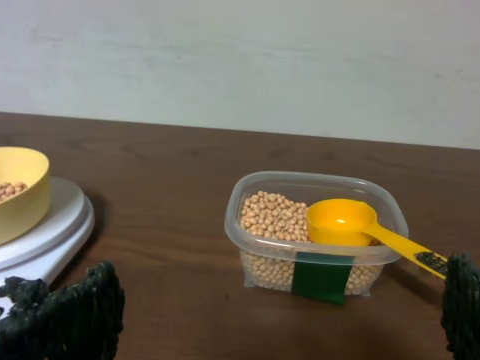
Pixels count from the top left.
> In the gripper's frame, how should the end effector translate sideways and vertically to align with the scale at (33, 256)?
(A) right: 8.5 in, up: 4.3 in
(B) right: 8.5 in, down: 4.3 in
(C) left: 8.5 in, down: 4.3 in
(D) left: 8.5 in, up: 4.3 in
C
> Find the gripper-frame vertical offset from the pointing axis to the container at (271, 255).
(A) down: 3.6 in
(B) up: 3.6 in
A
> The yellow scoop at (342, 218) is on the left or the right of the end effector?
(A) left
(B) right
B
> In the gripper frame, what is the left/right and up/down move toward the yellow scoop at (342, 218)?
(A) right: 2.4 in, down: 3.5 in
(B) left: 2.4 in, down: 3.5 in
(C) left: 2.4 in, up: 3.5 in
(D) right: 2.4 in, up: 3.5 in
A
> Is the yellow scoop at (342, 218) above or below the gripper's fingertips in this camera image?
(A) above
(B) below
A
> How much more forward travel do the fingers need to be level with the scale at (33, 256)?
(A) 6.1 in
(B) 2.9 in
A
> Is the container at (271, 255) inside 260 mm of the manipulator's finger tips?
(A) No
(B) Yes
B
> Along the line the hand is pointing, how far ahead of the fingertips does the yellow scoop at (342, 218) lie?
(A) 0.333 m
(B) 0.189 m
B
